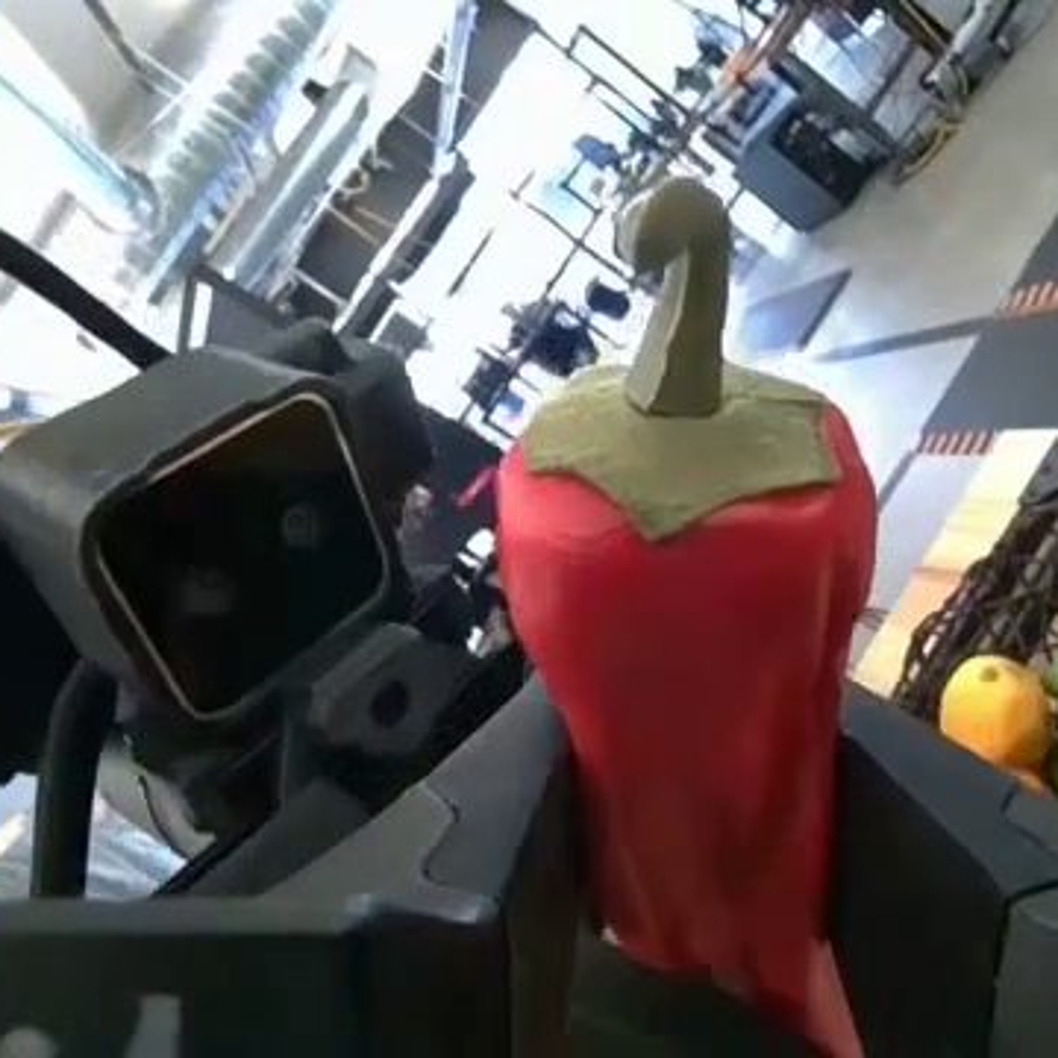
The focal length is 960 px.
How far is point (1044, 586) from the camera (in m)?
0.633
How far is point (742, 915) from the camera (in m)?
0.091
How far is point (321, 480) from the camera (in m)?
0.155
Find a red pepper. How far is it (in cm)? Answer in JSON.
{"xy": [686, 692], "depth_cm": 8.0}
